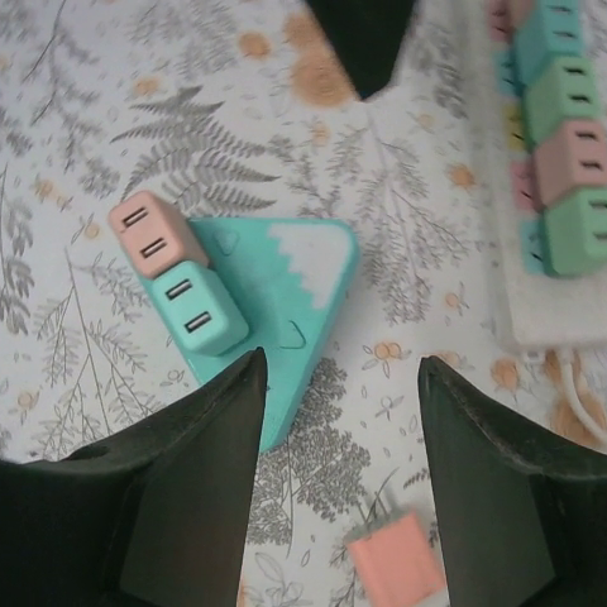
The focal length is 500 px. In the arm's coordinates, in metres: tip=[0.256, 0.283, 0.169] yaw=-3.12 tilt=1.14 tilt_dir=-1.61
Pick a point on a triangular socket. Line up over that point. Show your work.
Triangular socket: pixel (301, 272)
Spot straight below the gripper: (310, 401)
Gap right in the picture ≈ -0.010 m
Gap up in the picture ≈ 0.066 m
Picture right, in the arm's axes = (cos(yaw), sin(yaw)) = (cos(-3.12), sin(-3.12)) = (-1.000, -0.022)
Picture up, in the arm's axes = (-sin(yaw), cos(yaw)) = (0.022, -1.000)
Move = gap right × picture right + gap up × picture up = -0.010 × (-1.000, -0.022) + 0.066 × (0.022, -1.000) = (0.011, -0.066) m
New position = tip + move = (0.256, 0.283) + (0.011, -0.066) = (0.267, 0.217) m
Distance to move = √(0.011² + (-0.066)²) = 0.067 m
Lined up before the move (within 0.02 m)? 0.067 ≥ 0.02, so no
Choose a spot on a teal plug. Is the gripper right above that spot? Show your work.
Teal plug: pixel (199, 314)
Spot straight below the gripper: (310, 401)
Gap right in the picture ≈ -0.057 m
Gap up in the picture ≈ 0.033 m
Picture right, in the arm's axes = (cos(yaw), sin(yaw)) = (cos(-3.12), sin(-3.12)) = (-1.000, -0.022)
Picture up, in the arm's axes = (-sin(yaw), cos(yaw)) = (0.022, -1.000)
Move = gap right × picture right + gap up × picture up = -0.057 × (-1.000, -0.022) + 0.033 × (0.022, -1.000) = (0.058, -0.032) m
New position = tip + move = (0.256, 0.283) + (0.058, -0.032) = (0.314, 0.251) m
Distance to move = √(0.058² + (-0.032)²) = 0.066 m
Lined up (within 0.02 m)? 0.066 ≥ 0.02, so no
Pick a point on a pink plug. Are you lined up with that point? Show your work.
Pink plug: pixel (153, 232)
Spot straight below the gripper: (310, 401)
Gap right in the picture ≈ -0.081 m
Gap up in the picture ≈ 0.072 m
Picture right, in the arm's axes = (cos(yaw), sin(yaw)) = (cos(-3.12), sin(-3.12)) = (-1.000, -0.022)
Picture up, in the arm's axes = (-sin(yaw), cos(yaw)) = (0.022, -1.000)
Move = gap right × picture right + gap up × picture up = -0.081 × (-1.000, -0.022) + 0.072 × (0.022, -1.000) = (0.083, -0.070) m
New position = tip + move = (0.256, 0.283) + (0.083, -0.070) = (0.339, 0.213) m
Distance to move = √(0.083² + (-0.070)²) = 0.109 m
Lined up (within 0.02 m)? 0.109 ≥ 0.02, so no
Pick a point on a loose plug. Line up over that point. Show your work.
Loose plug: pixel (398, 562)
Spot straight below the gripper: (310, 401)
Gap right in the picture ≈ 0.046 m
Gap up in the picture ≈ -0.084 m
Picture right, in the arm's axes = (cos(yaw), sin(yaw)) = (cos(-3.12), sin(-3.12)) = (-1.000, -0.022)
Picture up, in the arm's axes = (-sin(yaw), cos(yaw)) = (0.022, -1.000)
Move = gap right × picture right + gap up × picture up = 0.046 × (-1.000, -0.022) + (-0.084) × (0.022, -1.000) = (-0.048, 0.083) m
New position = tip + move = (0.256, 0.283) + (-0.048, 0.083) = (0.208, 0.366) m
Distance to move = √((-0.048)² + 0.083²) = 0.096 m
Lined up before the move (within 0.02 m)? 0.096 ≥ 0.02, so no
